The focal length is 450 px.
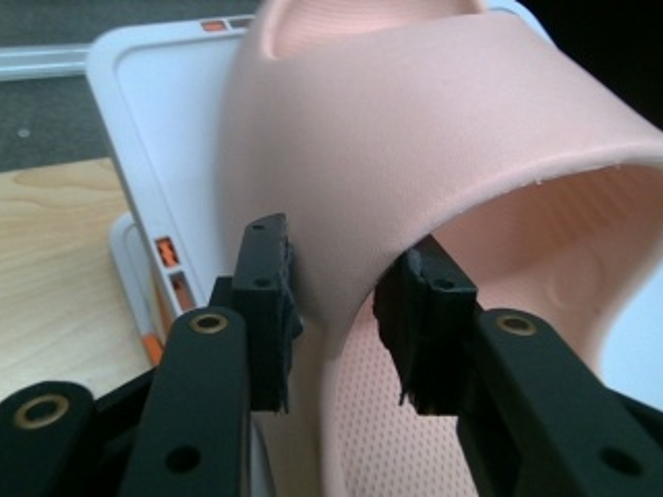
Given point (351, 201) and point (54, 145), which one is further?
point (54, 145)

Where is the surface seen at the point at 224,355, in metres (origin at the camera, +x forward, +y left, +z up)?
(0.064, 0.016, -0.015)

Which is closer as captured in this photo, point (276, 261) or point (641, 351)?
point (276, 261)

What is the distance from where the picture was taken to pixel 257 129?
0.140 metres

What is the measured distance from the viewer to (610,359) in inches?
7.54

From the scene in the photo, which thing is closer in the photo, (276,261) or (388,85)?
(276,261)

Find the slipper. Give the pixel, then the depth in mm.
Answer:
(473, 187), 90 mm

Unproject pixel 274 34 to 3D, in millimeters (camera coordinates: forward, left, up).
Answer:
(160, 21, 77)

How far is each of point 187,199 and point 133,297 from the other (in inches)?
6.36

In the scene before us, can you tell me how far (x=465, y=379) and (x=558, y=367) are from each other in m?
0.018

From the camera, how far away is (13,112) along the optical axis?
3.075 ft

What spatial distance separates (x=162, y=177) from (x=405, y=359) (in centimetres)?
10.2

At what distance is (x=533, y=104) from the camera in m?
0.114

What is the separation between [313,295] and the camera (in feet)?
0.324

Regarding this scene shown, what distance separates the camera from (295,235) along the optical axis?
0.350 feet

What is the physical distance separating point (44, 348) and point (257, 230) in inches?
9.11

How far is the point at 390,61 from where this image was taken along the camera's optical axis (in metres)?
0.120

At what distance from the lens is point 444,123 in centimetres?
10.5
